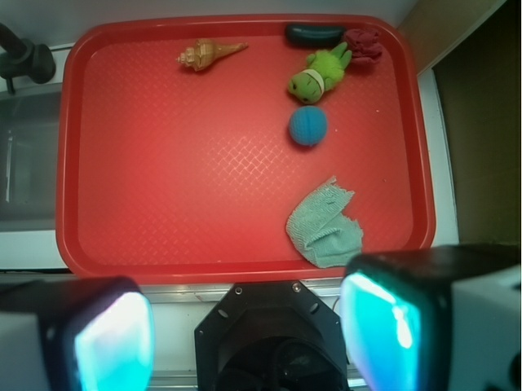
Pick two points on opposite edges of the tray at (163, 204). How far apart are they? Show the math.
Actual size ≈ 39.6 cm
Edge pixels: (59, 154), (425, 143)
Size in the image = √((425 - 59)² + (154 - 143)²) = 366 px
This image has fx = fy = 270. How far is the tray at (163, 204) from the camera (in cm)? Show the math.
Distance from the camera = focal length · actual size / size in the image = 270 · 39.6 / 366 = 29.2 cm
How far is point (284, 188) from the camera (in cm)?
29.3
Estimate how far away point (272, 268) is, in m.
0.276
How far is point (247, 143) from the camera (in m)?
0.294
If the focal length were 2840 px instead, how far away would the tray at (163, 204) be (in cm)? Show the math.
Distance from the camera = focal length · actual size / size in the image = 2840 · 39.6 / 366 = 307.3 cm
